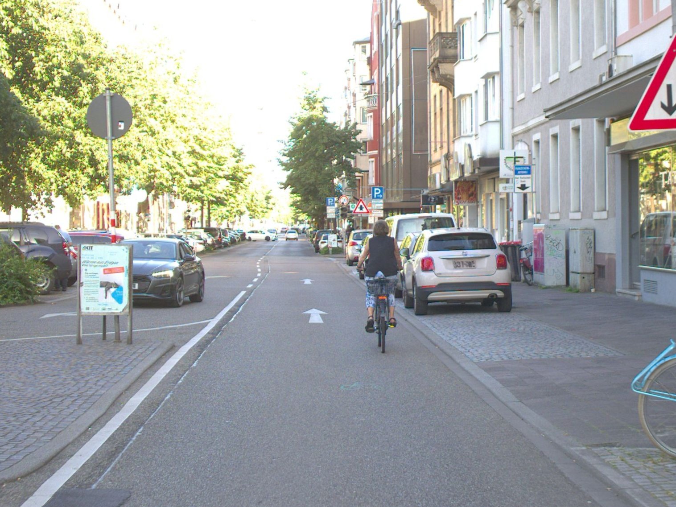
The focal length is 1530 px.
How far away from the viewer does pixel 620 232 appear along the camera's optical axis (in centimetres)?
3216

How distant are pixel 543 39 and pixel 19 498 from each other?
35.7 metres

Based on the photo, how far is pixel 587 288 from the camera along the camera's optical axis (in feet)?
112

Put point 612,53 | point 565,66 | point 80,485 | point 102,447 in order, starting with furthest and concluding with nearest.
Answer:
point 565,66 > point 612,53 > point 102,447 > point 80,485

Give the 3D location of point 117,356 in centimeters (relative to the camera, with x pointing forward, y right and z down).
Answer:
(1782, -256, 120)

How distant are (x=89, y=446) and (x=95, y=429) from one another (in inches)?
35.0

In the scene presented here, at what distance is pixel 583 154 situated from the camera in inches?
1440

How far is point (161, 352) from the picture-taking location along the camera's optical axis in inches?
735

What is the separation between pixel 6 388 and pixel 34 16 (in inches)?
1024

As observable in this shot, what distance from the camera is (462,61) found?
60510 mm

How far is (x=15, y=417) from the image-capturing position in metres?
12.3

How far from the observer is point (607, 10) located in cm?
3362

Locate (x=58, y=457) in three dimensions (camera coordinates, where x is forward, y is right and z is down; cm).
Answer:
(1021, -186, 135)

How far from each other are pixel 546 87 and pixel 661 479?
33.3 meters

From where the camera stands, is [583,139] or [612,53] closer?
[612,53]

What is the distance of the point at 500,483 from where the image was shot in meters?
9.56

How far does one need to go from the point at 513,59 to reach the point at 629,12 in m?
16.7

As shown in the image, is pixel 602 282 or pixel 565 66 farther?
pixel 565 66

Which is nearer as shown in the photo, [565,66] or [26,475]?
[26,475]

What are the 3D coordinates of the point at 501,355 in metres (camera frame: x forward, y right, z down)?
(18.92, 2.03, 1.25)

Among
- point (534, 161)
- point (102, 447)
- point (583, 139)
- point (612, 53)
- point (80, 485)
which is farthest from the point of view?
point (534, 161)

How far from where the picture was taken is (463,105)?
65177 millimetres

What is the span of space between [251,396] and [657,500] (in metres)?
5.91
